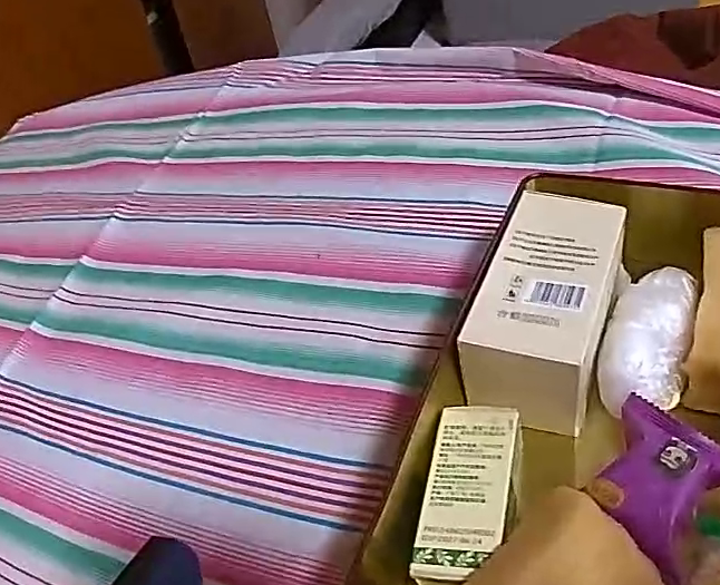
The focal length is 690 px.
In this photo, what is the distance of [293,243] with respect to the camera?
1.362 feet

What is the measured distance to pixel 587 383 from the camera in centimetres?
26.5

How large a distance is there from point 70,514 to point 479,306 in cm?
22.6

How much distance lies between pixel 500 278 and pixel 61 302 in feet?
1.002

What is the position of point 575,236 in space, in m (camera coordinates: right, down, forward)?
(0.093, -0.025, 0.287)

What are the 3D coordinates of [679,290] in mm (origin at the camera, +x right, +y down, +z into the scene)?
(137, -2, 273)

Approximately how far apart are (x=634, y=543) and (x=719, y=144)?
29.6cm

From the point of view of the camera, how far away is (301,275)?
39.4cm

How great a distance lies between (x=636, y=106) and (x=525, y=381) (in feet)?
0.904

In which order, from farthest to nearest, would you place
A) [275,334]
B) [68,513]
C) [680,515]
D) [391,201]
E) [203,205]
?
[203,205], [391,201], [275,334], [68,513], [680,515]

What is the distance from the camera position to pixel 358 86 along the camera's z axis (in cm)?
53.5

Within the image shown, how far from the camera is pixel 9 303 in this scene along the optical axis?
1.484 ft

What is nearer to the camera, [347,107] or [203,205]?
[203,205]

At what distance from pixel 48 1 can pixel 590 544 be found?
38.98 inches

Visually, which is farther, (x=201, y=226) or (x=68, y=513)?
(x=201, y=226)

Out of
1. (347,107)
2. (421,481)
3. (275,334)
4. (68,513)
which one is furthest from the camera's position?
(347,107)

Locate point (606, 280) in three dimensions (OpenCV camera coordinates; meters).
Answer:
(0.099, -0.006, 0.265)

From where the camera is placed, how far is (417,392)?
0.316 m

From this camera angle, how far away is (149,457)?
32.7 centimetres

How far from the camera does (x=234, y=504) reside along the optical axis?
0.972ft

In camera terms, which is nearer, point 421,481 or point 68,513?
point 421,481

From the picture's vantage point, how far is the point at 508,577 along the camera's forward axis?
0.184 m

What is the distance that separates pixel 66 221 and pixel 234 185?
149 millimetres
